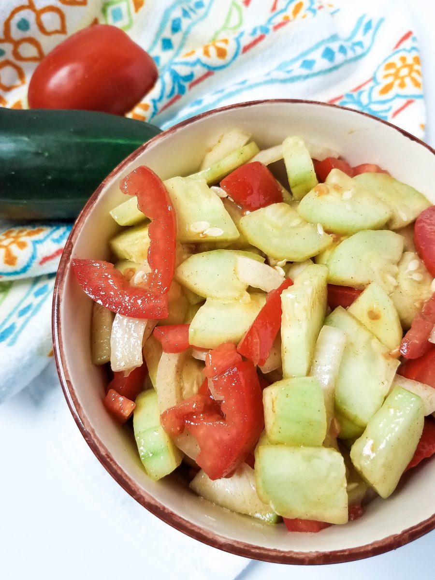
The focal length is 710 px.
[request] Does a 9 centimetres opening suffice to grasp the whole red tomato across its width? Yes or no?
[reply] Yes
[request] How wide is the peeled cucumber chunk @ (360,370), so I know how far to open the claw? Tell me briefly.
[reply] Just about 2.0 centimetres.
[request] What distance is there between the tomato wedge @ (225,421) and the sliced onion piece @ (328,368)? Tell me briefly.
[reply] roughly 3.9 centimetres
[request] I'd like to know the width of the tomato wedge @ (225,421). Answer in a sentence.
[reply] My estimate is 3.2 centimetres.
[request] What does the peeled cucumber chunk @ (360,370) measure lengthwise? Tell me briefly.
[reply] Roughly 3.9 centimetres.
